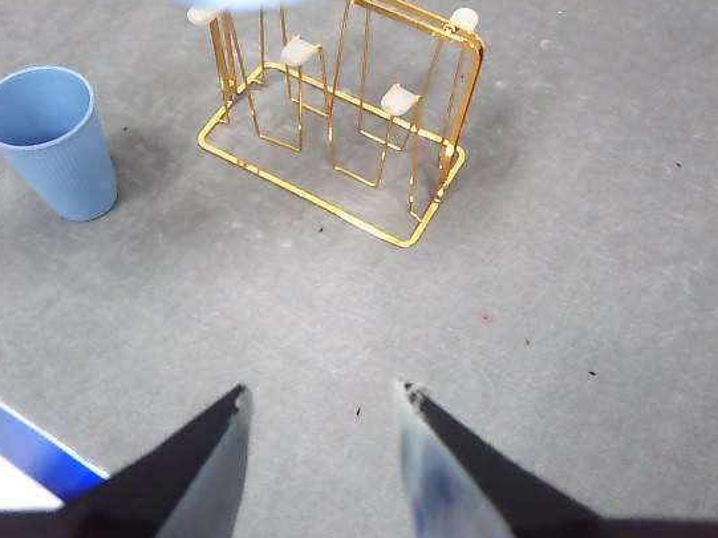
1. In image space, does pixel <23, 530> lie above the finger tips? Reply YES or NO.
NO
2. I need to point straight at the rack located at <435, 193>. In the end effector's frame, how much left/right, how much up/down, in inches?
3.7 inches right, 1.8 inches down
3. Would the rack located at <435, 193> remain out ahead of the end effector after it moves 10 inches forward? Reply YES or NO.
YES
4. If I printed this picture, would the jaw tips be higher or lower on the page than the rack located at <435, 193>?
lower
